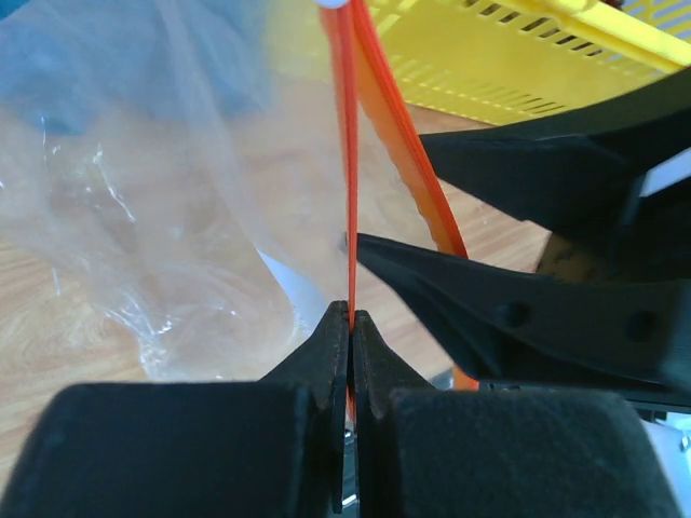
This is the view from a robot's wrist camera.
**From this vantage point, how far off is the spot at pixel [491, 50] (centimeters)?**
30.2 centimetres.

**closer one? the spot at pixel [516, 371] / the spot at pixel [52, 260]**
The spot at pixel [516, 371].

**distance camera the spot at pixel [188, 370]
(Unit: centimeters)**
36.1 centimetres.

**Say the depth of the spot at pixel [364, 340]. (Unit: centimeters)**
10.7 centimetres.

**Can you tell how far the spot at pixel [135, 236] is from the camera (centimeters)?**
34.2 centimetres.

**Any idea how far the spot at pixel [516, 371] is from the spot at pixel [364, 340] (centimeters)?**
6.3 centimetres.

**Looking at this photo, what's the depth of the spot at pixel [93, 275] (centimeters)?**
33.0 centimetres.

